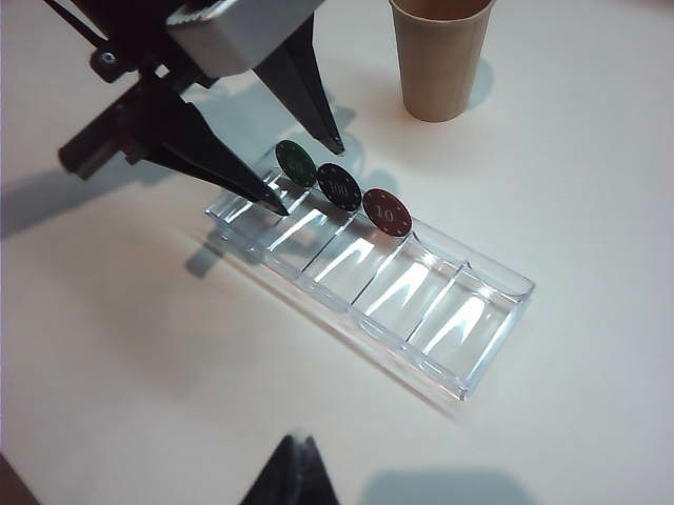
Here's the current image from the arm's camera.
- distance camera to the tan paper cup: 31 centimetres.
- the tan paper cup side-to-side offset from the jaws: Right 6 centimetres.
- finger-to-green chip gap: 27 centimetres.
